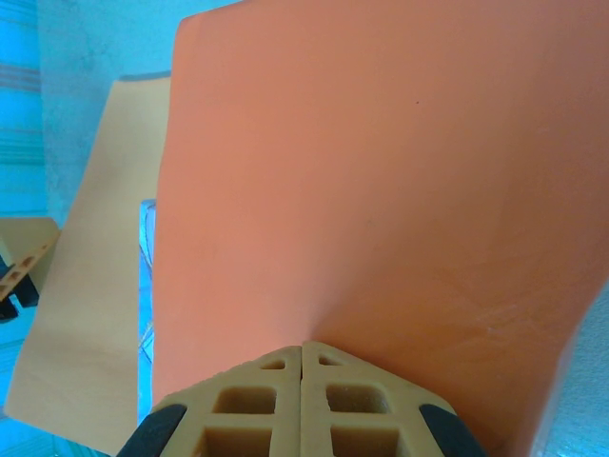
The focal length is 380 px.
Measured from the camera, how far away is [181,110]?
12.8 cm

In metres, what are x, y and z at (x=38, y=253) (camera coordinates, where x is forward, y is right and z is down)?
(0.254, -0.180, 0.019)

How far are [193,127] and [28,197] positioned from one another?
57.2cm

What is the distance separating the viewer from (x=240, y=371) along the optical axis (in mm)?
76

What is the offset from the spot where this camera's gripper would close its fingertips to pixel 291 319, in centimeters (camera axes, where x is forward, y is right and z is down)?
(0.9, -0.4, -0.8)

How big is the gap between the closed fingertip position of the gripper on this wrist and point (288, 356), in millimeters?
12

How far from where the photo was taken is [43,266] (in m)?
0.309

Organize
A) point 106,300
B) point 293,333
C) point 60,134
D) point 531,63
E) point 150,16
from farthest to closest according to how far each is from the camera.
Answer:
point 60,134
point 106,300
point 150,16
point 293,333
point 531,63

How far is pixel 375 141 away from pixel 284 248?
0.122 ft

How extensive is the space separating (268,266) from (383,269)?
0.113 feet

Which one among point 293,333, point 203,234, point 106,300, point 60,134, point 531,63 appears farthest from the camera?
point 60,134

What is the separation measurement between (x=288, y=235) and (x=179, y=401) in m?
0.050

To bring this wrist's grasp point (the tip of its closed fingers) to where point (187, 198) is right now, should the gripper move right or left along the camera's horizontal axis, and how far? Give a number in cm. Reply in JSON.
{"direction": "left", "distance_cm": 4.0}

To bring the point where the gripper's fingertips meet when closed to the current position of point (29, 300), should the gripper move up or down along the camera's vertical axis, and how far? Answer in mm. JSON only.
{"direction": "down", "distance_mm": 27}

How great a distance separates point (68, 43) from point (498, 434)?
518 millimetres

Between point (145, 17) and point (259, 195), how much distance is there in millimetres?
256

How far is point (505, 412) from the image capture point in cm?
7.9

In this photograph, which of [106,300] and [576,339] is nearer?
[576,339]

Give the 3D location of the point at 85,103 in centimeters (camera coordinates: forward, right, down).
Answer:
(39.5, -23.1, -13.1)

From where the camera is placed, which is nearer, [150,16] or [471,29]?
[471,29]

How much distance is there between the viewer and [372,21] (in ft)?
0.288

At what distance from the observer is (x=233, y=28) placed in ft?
0.366

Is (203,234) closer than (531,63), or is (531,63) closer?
(531,63)

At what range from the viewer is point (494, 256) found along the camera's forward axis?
78 mm

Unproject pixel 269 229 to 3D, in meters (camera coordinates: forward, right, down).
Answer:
(0.106, -0.009, 0.001)

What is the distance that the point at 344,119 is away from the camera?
9.2 cm

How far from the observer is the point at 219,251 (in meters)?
0.121
